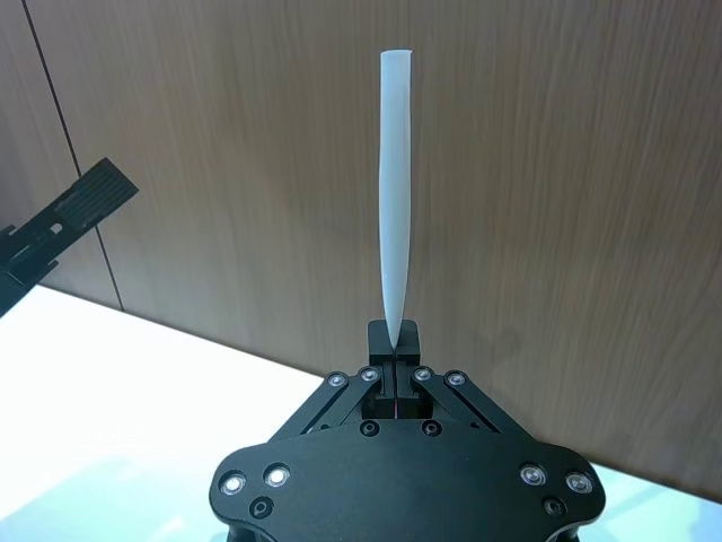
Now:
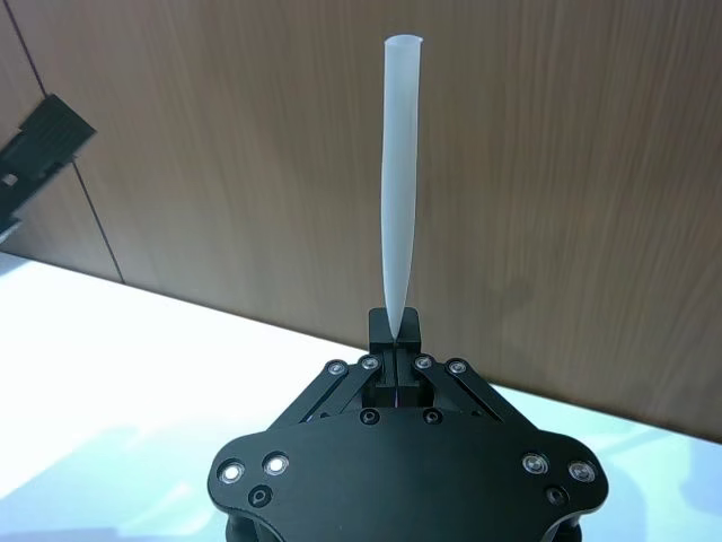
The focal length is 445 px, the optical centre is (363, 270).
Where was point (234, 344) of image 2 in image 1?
[230, 378]
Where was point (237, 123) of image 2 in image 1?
[248, 168]
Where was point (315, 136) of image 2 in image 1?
[321, 184]
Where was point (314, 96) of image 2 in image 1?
[322, 149]
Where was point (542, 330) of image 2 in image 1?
[529, 377]
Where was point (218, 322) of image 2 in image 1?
[215, 354]
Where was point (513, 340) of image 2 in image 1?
[502, 386]
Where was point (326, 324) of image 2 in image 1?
[322, 362]
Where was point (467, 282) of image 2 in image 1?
[459, 328]
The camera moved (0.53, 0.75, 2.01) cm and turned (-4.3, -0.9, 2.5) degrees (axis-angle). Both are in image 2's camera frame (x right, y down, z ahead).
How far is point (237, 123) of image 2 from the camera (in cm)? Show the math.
In image 1: (248, 168)
Lens distortion: small
Corrected for the turn = (248, 168) rotated by (4.3, 0.9, -2.5) degrees = (248, 138)
Shift in y = 138 - 123 = 15 px
Pixels from centre = 138 - 270 = -132 px
Depth = (focal length * move down - pixels from centre * move ahead) / shift = (445 * 0.75 - (-132) * 2.01) / 15 = (333.75 - (-265.32)) / 15 = 599.07 / 15 = 39.9 cm
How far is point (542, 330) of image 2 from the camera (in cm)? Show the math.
In image 1: (529, 377)
Lens distortion: small
Corrected for the turn = (529, 377) rotated by (4.3, 0.9, -2.5) degrees = (538, 335)
Shift in y = 335 - 330 = 5 px, too small to triangulate
Depth by eye: about 35.1 cm
